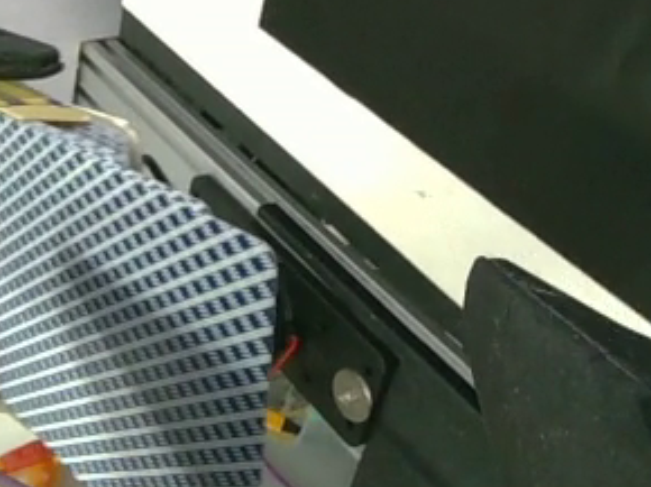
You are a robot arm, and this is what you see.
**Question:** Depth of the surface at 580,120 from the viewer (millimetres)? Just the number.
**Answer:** 369

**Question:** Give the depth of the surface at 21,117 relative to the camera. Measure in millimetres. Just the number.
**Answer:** 158

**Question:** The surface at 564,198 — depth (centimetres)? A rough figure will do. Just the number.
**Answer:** 38

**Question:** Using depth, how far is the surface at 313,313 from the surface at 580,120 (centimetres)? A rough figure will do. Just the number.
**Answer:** 21

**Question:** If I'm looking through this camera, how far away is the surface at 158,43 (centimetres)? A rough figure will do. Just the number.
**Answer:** 62

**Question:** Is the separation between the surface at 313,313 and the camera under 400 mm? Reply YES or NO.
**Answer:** NO

